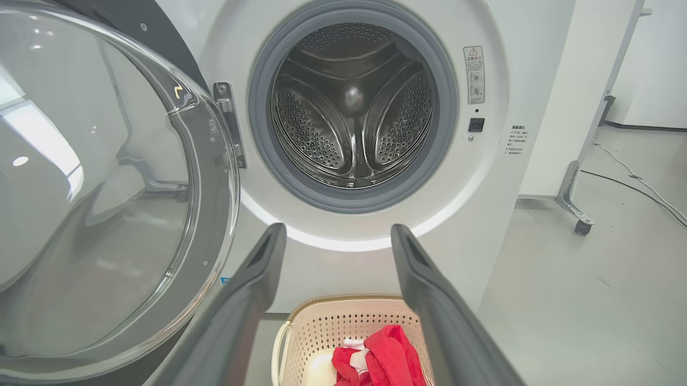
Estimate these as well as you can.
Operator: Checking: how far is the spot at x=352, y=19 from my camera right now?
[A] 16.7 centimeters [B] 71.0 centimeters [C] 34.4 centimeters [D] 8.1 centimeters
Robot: C
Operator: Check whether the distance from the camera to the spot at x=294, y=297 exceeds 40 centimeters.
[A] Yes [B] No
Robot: A
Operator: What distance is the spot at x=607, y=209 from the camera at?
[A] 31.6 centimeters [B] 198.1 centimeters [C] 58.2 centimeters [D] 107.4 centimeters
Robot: D
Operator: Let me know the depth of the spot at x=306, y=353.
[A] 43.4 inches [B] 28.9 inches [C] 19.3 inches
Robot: C
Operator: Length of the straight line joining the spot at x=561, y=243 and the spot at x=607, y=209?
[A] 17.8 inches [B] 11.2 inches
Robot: A
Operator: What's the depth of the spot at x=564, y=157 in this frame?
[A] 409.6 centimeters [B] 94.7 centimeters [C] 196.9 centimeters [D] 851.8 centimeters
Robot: B
